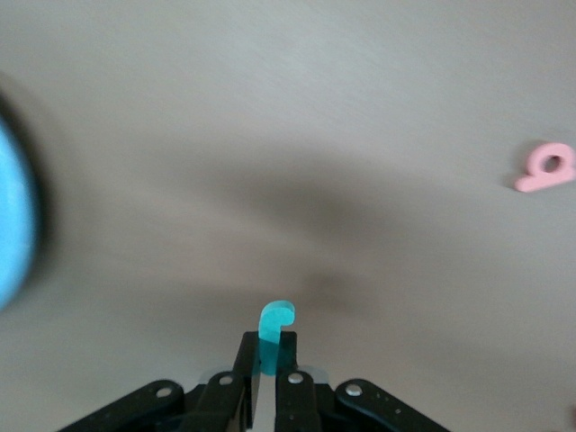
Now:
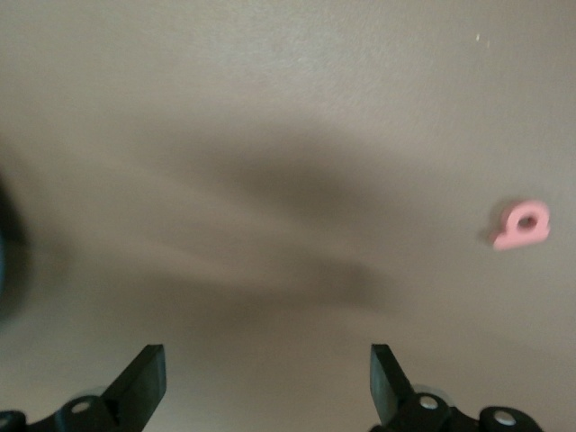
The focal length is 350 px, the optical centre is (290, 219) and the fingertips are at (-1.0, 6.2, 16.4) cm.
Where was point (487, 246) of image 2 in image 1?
[511, 190]
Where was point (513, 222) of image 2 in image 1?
[537, 164]
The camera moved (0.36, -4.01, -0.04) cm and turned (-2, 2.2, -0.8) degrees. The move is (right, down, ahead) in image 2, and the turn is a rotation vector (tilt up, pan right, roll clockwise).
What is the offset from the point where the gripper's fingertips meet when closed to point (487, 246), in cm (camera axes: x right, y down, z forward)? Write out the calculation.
In image 1: (511, 190)
Lens distortion: small
With the camera's turn undone = (511, 190) rotated by (2, -2.2, 0.8) degrees = (494, 181)
Shift in y = 181 − 246 = -65 px
Pixels from centre = 181 − 219 = -38 px
Depth = (focal length × move down − pixels from centre × move ahead) ÷ shift = (350 × (-4.01) − (-38) × (-0.04)) ÷ (-65) = (-1403.5 − 1.52) ÷ (-65) = -1405.02 ÷ (-65) = 21.6 cm
Right of the camera = (x − centre x) × depth ÷ focal length = (487 − 290) × 21.6 ÷ 350 = 12.2 cm
Down from the camera = (y − centre y) × depth ÷ focal length = (246 − 219) × 21.6 ÷ 350 = 1.7 cm
Offset = (right, down, depth) − fingertips = (12.2, 1.7, 21.6) − (-1.0, 6.2, 16.4) = (13.2, -4.5, 5.2) cm
Would the fingertips close on that exact spot? no
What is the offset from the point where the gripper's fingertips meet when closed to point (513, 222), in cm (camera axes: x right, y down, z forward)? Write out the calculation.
In image 1: (537, 164)
Lens distortion: small
With the camera's turn undone = (537, 164) rotated by (2, -2.2, 0.8) degrees = (520, 156)
Shift in y = 156 − 222 = -66 px
Pixels from centre = 156 − 219 = -63 px
Depth = (focal length × move down − pixels from centre × move ahead) ÷ shift = (350 × (-4.01) − (-63) × (-0.04)) ÷ (-66) = (-1403.5 − 2.52) ÷ (-66) = -1406.02 ÷ (-66) = 21.3 cm
Right of the camera ≈ 13.8 cm
Down from the camera ≈ 0.2 cm
Offset = (right, down, depth) − fingertips = (13.8, 0.2, 21.3) − (-1.0, 6.2, 16.4) = (14.8, -6.0, 4.9) cm
Would the fingertips close on that exact spot? no
